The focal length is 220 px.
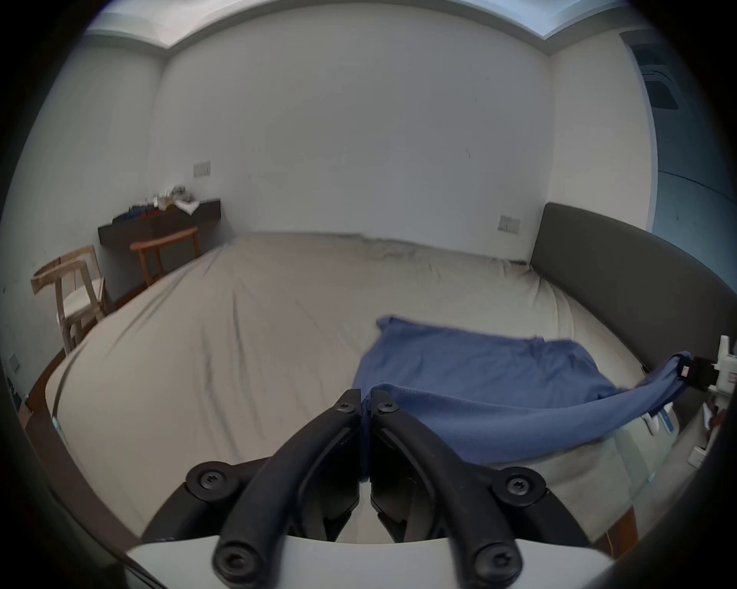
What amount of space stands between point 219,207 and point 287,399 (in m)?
1.53

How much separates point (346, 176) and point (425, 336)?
3.592 feet

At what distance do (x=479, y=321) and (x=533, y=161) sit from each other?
134.9cm

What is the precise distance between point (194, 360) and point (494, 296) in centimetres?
95.9

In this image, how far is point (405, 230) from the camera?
1329 millimetres

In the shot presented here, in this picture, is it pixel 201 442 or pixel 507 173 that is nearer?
pixel 201 442

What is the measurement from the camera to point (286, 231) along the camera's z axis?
1.35m

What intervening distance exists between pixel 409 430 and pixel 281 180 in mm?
1478

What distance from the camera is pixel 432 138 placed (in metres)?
1.05

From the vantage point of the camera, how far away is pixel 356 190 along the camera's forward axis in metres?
1.22

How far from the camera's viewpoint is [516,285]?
0.92 meters

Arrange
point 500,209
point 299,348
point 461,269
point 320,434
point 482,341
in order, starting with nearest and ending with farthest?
point 320,434, point 299,348, point 482,341, point 461,269, point 500,209

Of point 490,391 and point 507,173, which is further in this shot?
point 507,173

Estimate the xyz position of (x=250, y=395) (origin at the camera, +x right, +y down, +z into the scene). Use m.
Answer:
(-0.199, 0.168, 0.308)

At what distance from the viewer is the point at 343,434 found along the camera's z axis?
7.2 centimetres

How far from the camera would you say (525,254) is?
1339mm

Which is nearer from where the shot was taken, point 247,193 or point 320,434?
point 320,434

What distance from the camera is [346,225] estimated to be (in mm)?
1326

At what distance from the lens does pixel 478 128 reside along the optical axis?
98.9cm

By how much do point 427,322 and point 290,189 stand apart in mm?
1182

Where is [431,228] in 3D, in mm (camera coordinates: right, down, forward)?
(398, -426, 1313)

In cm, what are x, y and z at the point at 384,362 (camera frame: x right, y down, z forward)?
(3.1, 13.1, 41.5)

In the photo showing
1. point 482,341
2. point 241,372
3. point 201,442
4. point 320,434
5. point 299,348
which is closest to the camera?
point 320,434
